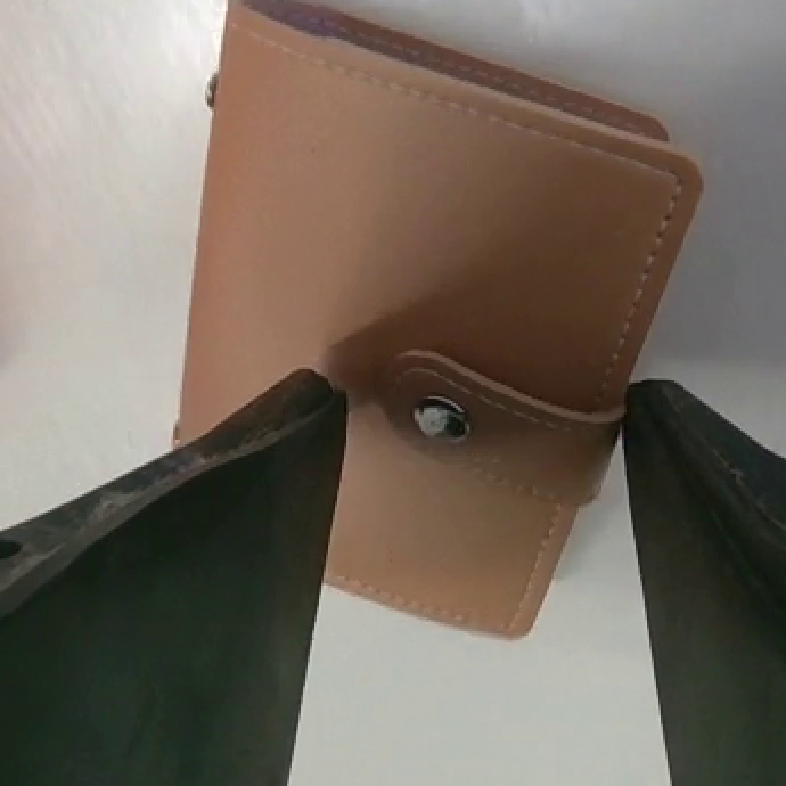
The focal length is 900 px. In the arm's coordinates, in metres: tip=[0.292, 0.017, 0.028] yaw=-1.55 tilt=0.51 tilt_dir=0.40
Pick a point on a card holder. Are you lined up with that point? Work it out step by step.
Card holder: at (443, 228)
Going straight down, the gripper lands at: (484, 395)
Error right in the image ~ -0.004 m
Error up in the image ~ 0.031 m
Image right, in the arm's axes = (cos(yaw), sin(yaw)) = (cos(-1.55), sin(-1.55)) = (0.021, -1.000)
Image up, in the arm's axes = (-sin(yaw), cos(yaw)) = (1.000, 0.021)
Move = error right * image right + error up * image up = -0.004 * (0.021, -1.000) + 0.031 * (1.000, 0.021) = (0.031, 0.005) m
Goal = tip + move = (0.292, 0.017) + (0.031, 0.005) = (0.323, 0.022) m
Length of the move = sqrt(0.031**2 + 0.005**2) = 0.031 m
Lined up (within 0.02 m)? 0.031 >= 0.02, so no
